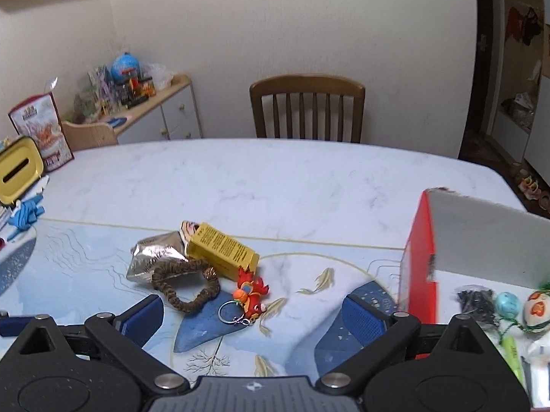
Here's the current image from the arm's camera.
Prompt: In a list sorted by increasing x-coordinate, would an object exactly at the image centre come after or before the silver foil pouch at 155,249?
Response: after

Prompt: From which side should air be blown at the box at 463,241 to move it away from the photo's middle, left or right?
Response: left

